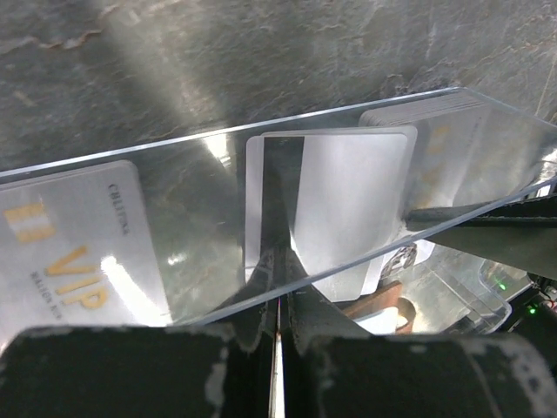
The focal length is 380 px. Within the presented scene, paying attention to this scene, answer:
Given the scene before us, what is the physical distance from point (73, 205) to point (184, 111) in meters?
0.041

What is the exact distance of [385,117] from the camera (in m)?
0.142

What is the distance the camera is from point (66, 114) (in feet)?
0.305

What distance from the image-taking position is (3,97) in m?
0.085

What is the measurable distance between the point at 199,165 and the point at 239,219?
0.029m

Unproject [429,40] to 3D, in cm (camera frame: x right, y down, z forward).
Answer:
(5.4, -6.1, 13.4)

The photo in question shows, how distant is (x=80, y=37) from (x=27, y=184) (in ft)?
0.131

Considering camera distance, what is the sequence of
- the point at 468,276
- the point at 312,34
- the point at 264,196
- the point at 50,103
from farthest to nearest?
the point at 468,276 > the point at 264,196 > the point at 312,34 > the point at 50,103

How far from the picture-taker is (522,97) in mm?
185

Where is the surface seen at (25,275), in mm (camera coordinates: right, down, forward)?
(-74, 19, 110)

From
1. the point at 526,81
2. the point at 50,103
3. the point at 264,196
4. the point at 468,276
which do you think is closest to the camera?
the point at 50,103

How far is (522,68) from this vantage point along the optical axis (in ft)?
0.561

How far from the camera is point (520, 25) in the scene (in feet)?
0.503

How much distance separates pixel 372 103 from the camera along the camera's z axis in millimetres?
139

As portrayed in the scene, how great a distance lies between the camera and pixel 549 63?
179 millimetres

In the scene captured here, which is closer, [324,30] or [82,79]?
[82,79]

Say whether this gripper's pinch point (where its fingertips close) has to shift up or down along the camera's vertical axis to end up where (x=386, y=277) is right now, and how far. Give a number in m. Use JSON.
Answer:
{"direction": "down", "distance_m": 0.021}

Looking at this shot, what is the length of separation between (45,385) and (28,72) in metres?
0.079

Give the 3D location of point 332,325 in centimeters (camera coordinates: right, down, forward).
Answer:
(1.1, 2.4, 7.8)

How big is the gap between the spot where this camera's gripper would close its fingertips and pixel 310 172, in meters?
0.036

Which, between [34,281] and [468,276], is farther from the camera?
[468,276]

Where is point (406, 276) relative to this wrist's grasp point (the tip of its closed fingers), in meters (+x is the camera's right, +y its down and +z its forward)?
(0.082, 0.024, 0.090)

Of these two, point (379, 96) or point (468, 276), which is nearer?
point (379, 96)

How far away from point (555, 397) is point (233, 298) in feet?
0.242

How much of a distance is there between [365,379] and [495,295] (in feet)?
1.294

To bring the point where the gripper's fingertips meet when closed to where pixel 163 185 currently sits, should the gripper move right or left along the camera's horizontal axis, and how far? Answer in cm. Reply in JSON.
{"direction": "left", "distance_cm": 3.6}

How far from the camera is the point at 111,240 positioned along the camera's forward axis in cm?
11.8
